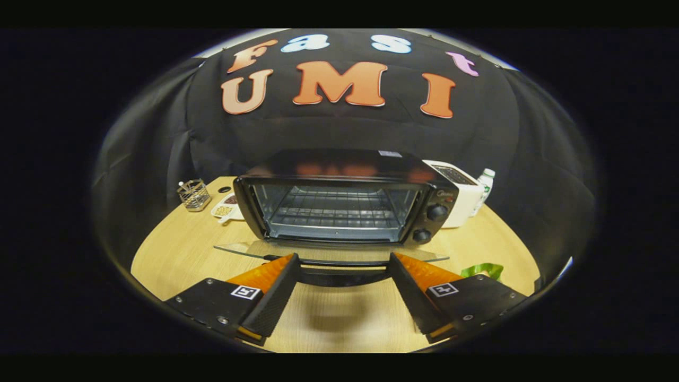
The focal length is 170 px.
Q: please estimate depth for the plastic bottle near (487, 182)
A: About 14.4 in
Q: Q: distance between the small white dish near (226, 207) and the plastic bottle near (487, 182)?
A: About 31.2 in
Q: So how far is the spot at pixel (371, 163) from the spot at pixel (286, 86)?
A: About 23.3 in
